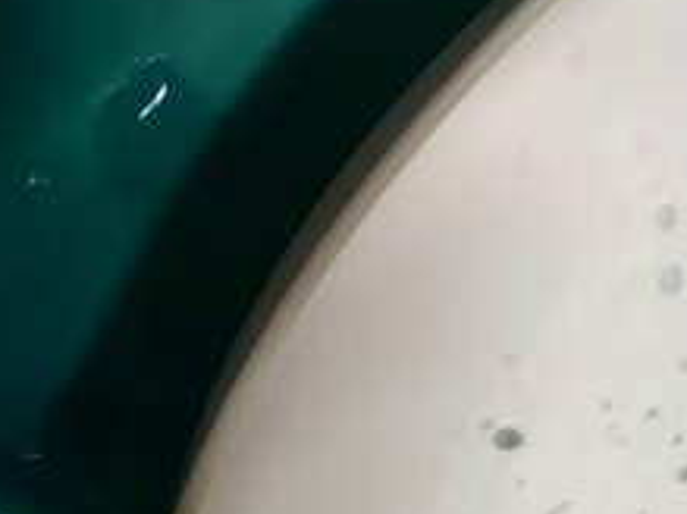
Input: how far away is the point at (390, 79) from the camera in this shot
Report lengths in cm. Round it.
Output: 9 cm
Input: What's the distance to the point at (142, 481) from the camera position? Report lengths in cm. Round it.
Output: 10 cm
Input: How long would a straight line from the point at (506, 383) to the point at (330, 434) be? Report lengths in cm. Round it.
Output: 2 cm
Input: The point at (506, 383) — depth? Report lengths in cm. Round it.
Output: 11 cm
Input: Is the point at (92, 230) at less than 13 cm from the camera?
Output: yes
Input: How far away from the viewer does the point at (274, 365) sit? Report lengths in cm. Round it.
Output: 10 cm
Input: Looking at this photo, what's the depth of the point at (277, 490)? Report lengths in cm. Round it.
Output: 10 cm
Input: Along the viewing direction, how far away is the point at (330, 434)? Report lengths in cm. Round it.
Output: 10 cm
